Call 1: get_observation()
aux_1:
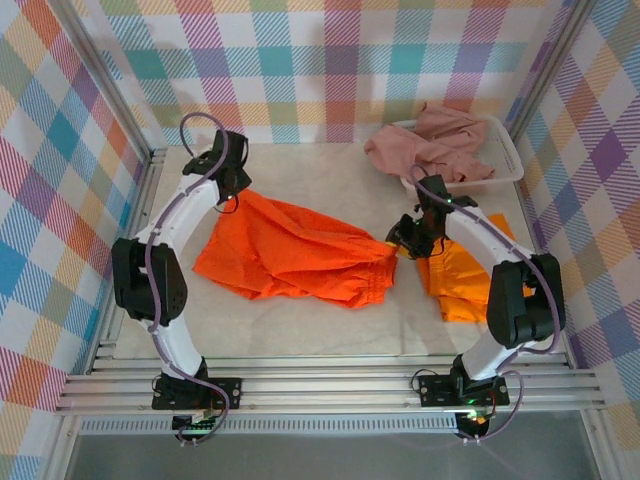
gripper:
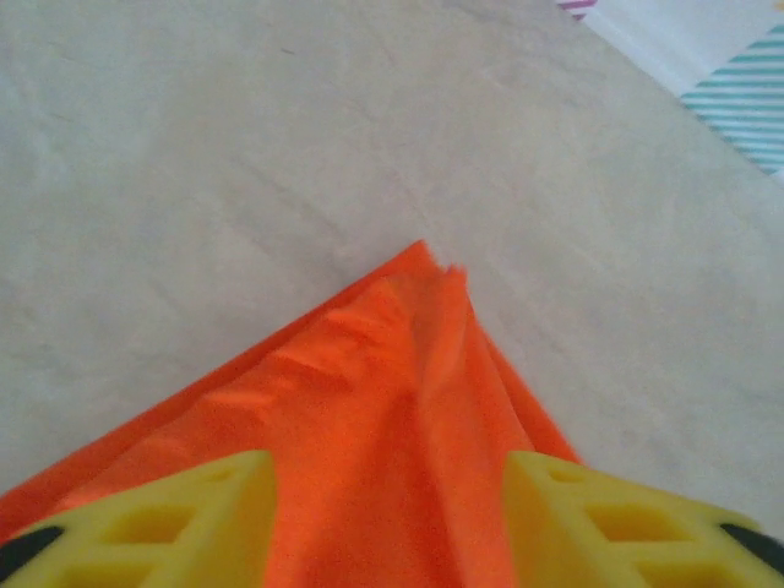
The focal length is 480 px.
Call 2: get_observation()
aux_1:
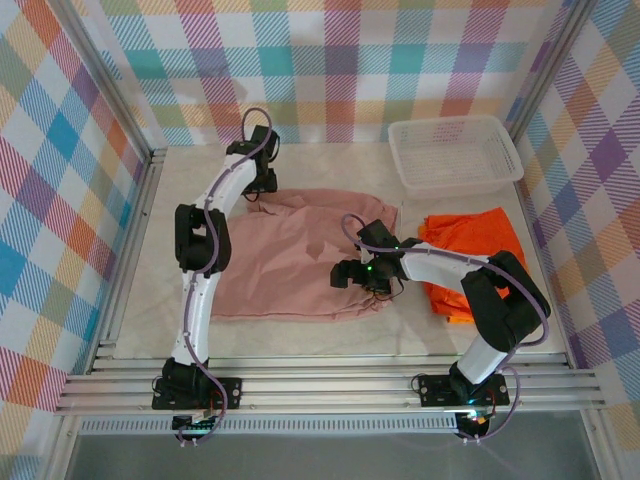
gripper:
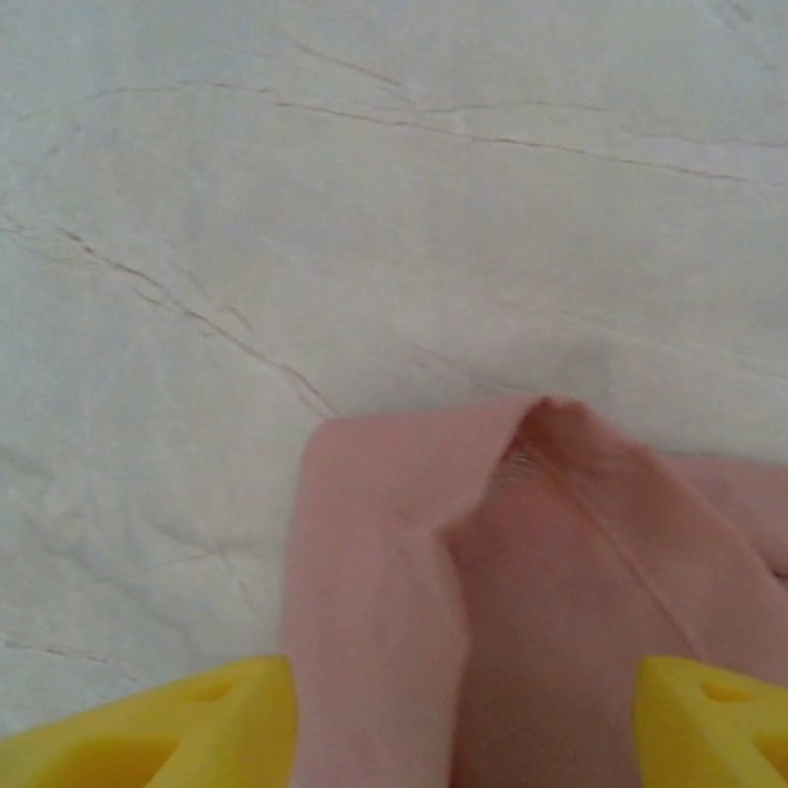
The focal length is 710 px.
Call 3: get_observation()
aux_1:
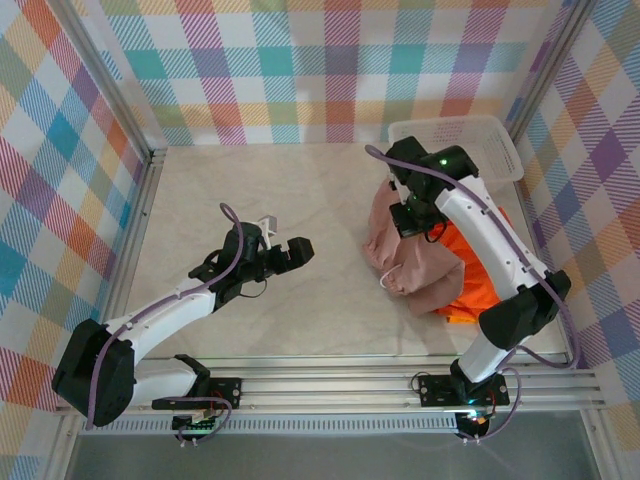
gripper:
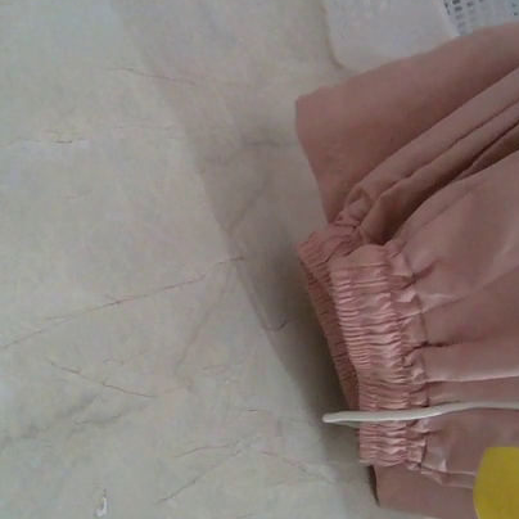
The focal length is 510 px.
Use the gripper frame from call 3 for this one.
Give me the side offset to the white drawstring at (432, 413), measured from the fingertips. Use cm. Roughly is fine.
right 11
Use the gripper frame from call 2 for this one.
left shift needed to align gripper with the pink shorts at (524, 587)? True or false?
false
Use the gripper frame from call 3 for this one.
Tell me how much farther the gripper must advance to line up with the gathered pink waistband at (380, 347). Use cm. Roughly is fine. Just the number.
15
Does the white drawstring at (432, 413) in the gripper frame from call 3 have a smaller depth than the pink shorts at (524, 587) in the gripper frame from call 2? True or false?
false
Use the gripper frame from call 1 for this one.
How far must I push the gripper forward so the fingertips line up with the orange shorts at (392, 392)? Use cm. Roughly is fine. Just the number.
13
